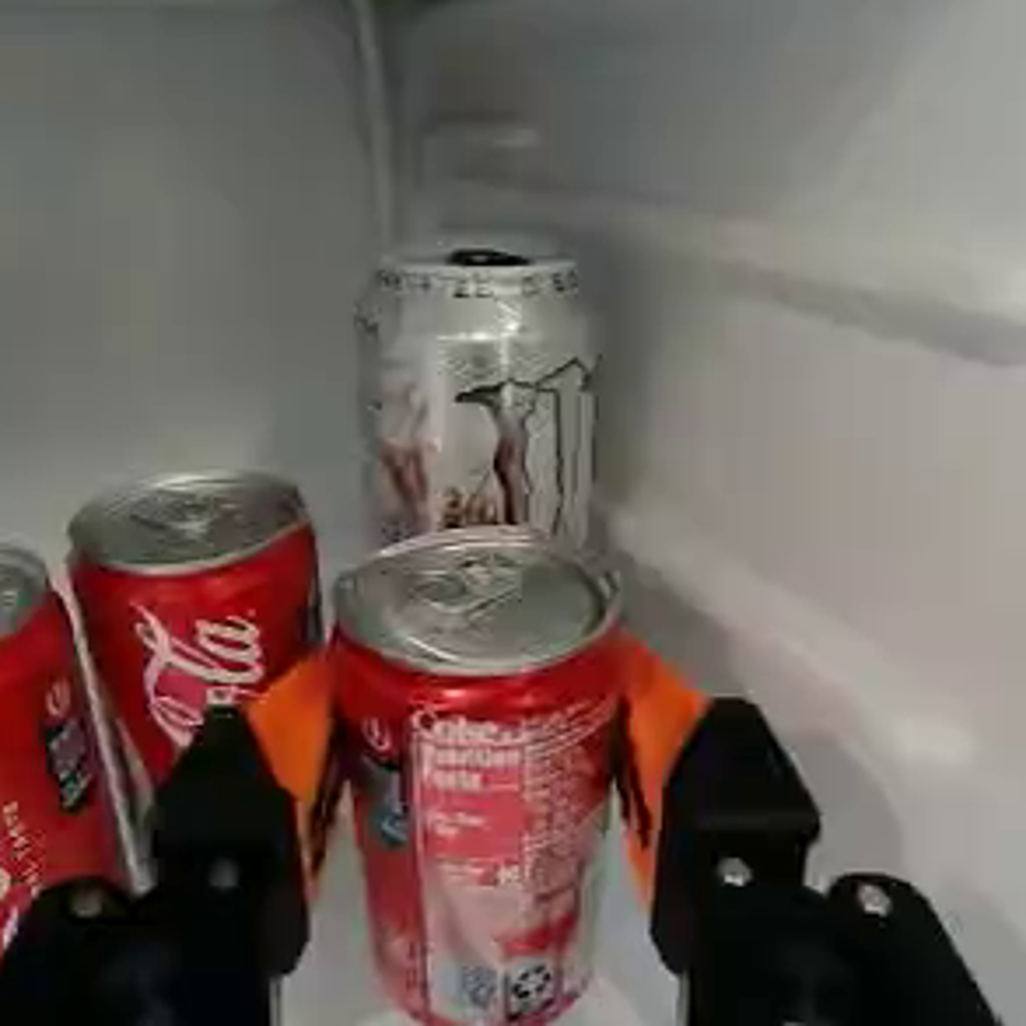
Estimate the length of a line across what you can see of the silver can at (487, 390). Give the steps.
Actual size ~ 5.8 cm
Edge pixels: (362, 390), (593, 390)
Size in pixels = 593 - 362 = 231 px
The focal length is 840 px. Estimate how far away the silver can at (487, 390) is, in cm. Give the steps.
Depth = focal length * actual size / size in pixels = 840 * 5.8 / 231 = 21.1 cm
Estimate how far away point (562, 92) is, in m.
0.24
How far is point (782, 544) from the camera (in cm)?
19.2
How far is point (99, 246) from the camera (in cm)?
31.6
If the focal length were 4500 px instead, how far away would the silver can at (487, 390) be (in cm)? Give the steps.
Depth = focal length * actual size / size in pixels = 4500 * 5.8 / 231 = 113.0 cm
